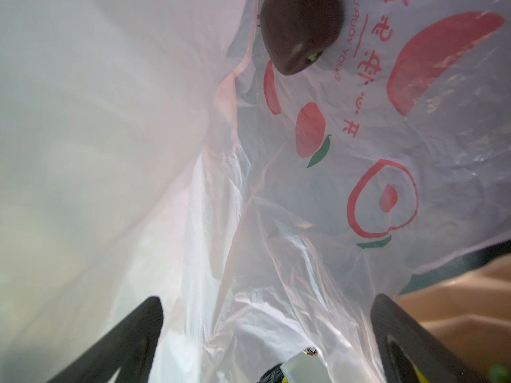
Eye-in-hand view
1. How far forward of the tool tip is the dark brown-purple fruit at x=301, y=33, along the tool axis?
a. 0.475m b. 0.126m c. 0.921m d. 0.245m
b
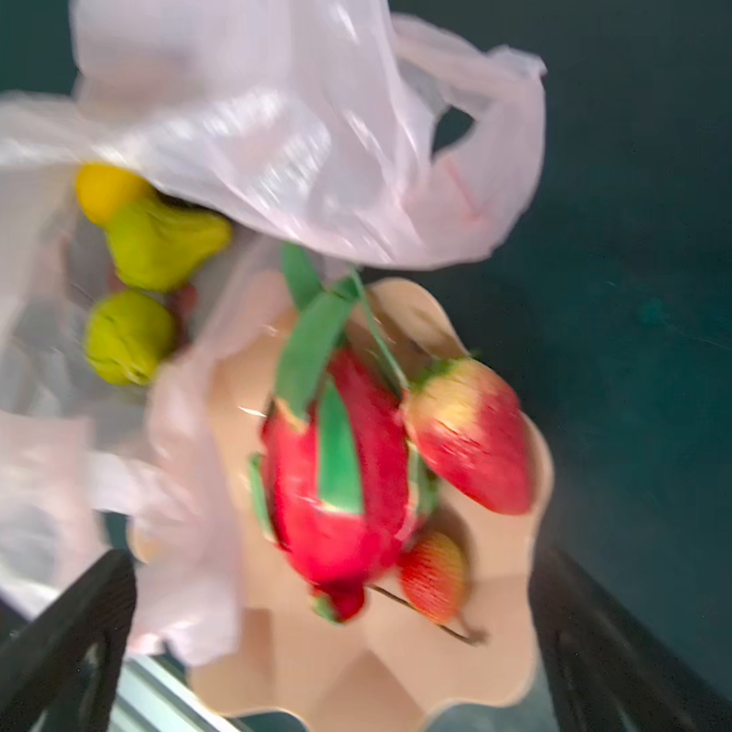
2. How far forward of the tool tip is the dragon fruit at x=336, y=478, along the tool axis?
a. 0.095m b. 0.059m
a
